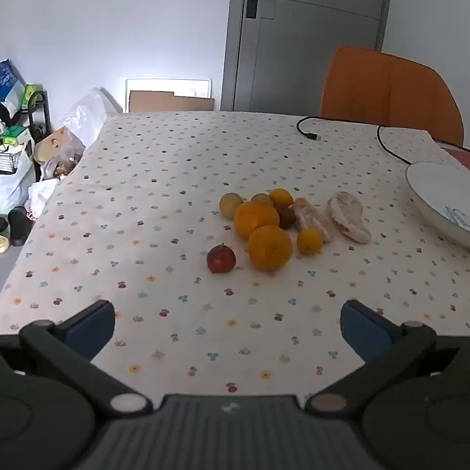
Operator: Width of the red apple at (220,258) please. I need it in cm.
Robot: 2.6cm.
Operator: How do the red apple at (220,258) and the empty white bowl at (468,209) compare, which is closer to the camera?
Robot: The red apple.
Operator: Distance of the tabletop at (151,172) from the lens, in cm?
Robot: 42.9cm.
